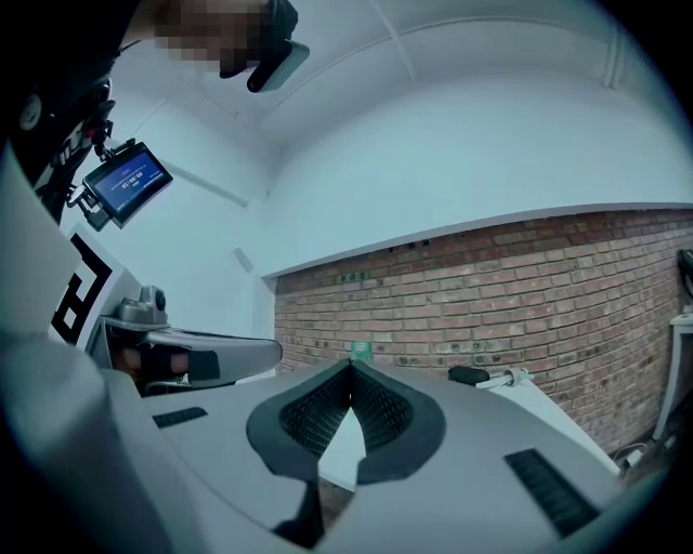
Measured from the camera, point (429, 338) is 70.0cm away.
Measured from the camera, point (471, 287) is 64.0cm away.
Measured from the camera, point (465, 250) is 67.8cm away.
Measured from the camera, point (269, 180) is 155.8cm away.
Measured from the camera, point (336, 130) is 117.1cm away.
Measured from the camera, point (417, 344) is 72.3cm away.
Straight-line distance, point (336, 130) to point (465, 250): 149.4cm.
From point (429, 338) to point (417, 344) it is 6.6cm.
